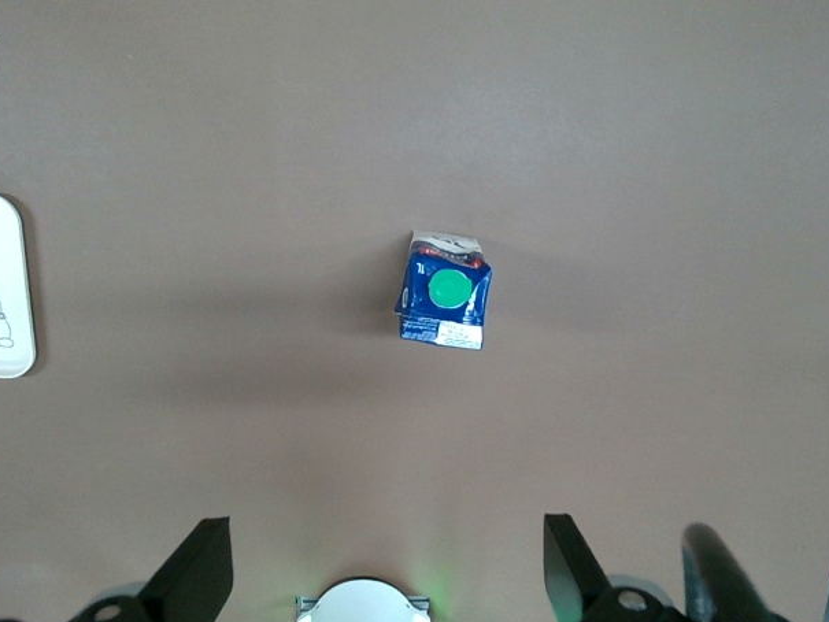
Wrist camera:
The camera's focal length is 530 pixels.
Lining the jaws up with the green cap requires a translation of 1.4 in right and 2.4 in up.
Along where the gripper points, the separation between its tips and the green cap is 11.1 in.
